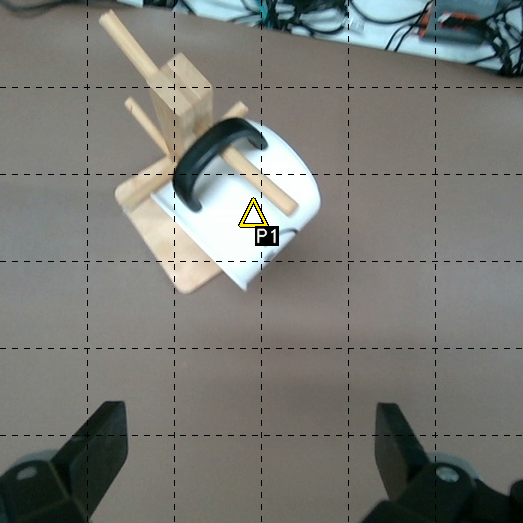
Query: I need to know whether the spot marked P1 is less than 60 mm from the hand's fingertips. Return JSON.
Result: {"answer": false}
